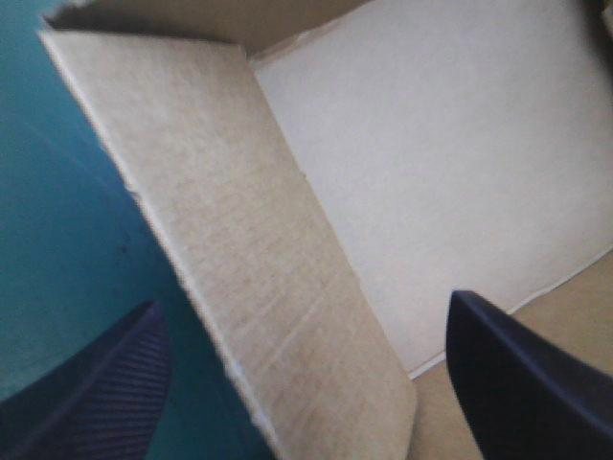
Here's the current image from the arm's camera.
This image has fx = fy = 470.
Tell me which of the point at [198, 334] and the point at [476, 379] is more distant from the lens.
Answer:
point at [198, 334]
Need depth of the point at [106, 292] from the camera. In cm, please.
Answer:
22.4
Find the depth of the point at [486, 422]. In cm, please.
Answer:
9.9
